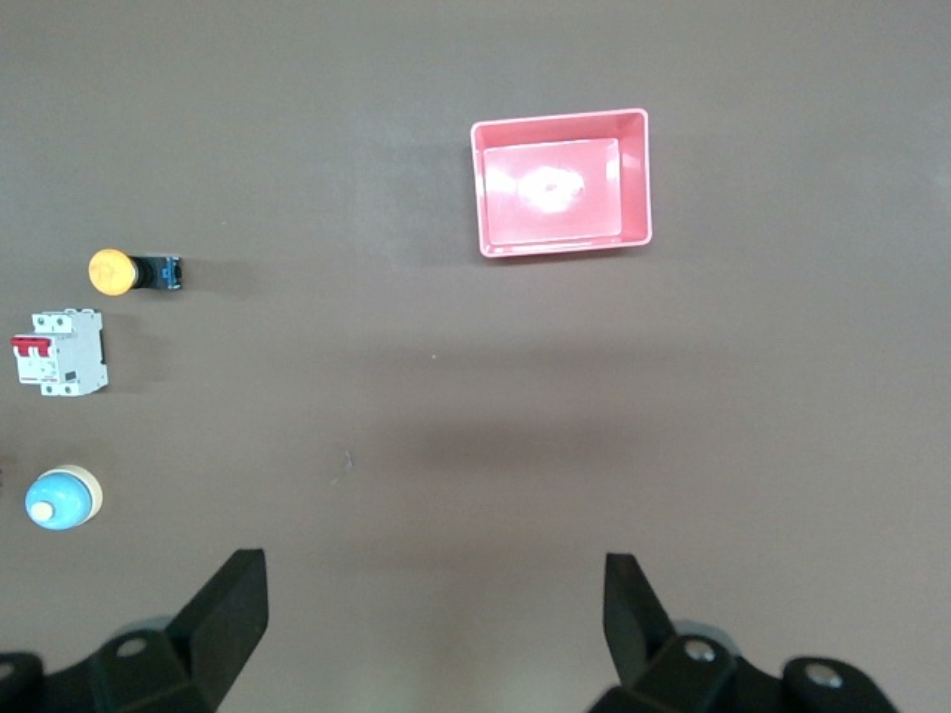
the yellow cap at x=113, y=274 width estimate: 3.9 cm
